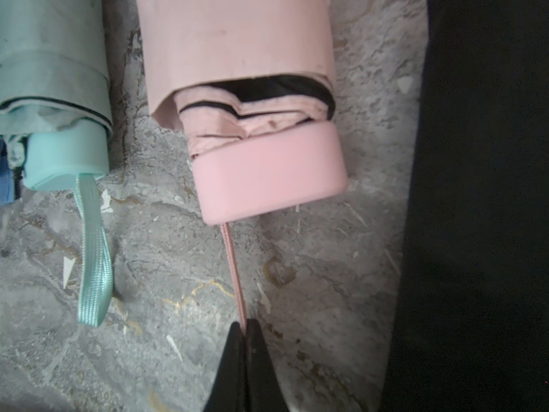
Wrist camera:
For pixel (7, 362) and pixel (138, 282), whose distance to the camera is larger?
pixel (7, 362)
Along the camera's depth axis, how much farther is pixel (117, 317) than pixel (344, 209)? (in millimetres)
23
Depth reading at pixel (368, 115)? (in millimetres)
99
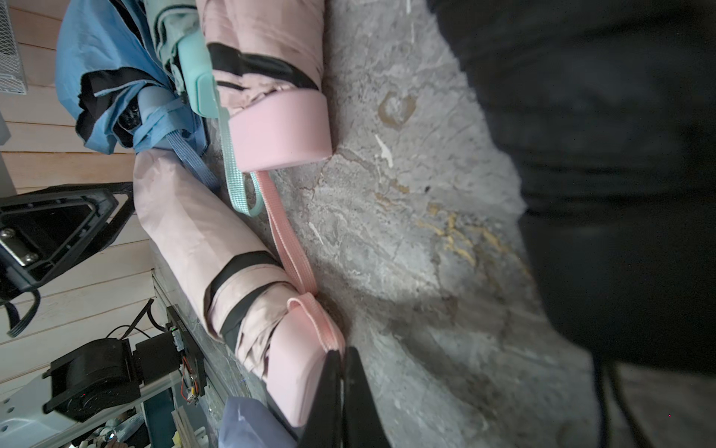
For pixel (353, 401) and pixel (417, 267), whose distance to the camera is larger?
pixel (417, 267)
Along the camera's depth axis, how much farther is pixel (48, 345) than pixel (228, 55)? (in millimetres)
427
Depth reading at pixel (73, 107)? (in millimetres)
225
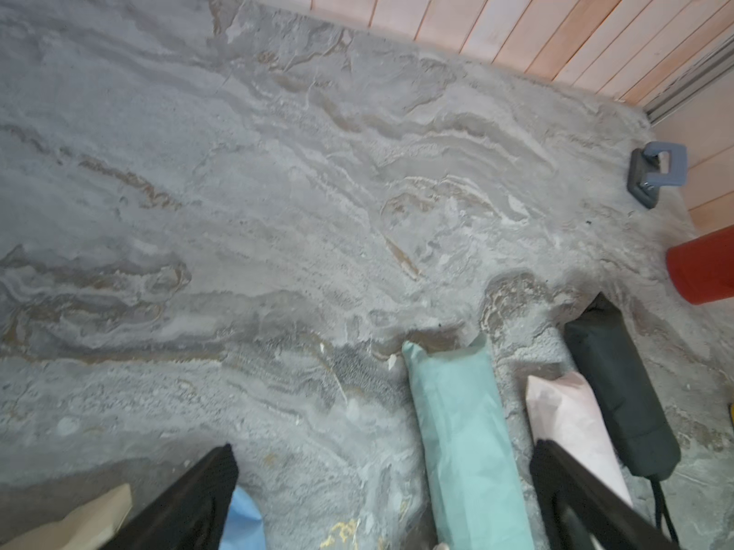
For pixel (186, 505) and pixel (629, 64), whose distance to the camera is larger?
pixel (629, 64)
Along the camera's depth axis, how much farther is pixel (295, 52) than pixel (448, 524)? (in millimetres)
130
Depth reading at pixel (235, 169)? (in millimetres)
280
